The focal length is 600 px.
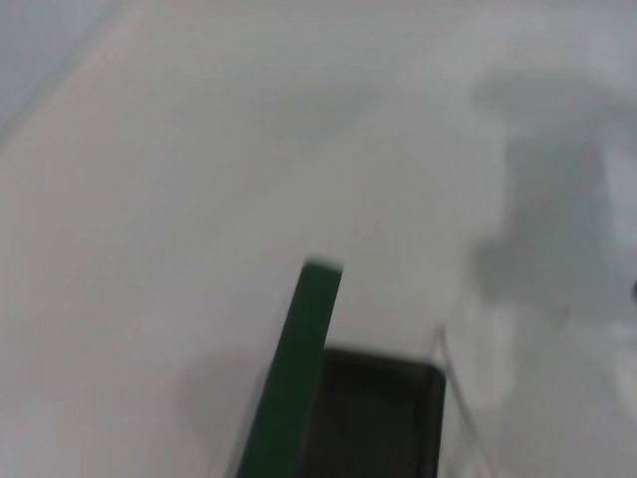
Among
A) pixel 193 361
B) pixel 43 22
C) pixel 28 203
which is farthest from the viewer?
pixel 43 22

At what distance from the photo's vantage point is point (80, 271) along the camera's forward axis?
34.5cm

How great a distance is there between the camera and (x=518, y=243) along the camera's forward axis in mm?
341

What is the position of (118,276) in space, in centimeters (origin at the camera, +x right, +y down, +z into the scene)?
(-10.8, 1.9, 34.1)

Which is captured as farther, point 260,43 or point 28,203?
point 260,43

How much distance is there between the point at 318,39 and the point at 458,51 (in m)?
0.111

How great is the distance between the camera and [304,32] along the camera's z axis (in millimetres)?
501

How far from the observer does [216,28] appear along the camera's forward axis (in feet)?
1.676

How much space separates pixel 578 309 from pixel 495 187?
0.094m

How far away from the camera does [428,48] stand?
1.564 ft

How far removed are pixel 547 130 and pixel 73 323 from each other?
315mm

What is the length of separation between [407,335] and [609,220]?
5.59 inches

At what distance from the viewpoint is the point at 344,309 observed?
318 millimetres

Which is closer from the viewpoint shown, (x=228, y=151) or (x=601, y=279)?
(x=601, y=279)

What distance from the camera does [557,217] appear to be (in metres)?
0.353

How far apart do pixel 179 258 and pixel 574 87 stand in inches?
11.83

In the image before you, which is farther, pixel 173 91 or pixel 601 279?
pixel 173 91

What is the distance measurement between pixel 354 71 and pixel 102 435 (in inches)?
12.29

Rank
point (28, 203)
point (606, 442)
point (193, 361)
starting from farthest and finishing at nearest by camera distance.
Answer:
point (28, 203)
point (193, 361)
point (606, 442)

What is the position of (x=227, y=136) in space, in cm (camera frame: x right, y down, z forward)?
(-5.8, -7.2, 41.8)

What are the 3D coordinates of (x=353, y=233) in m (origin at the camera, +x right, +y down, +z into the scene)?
(0.025, -0.005, 0.354)

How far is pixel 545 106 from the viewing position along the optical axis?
422 mm

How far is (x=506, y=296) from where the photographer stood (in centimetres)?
31.8
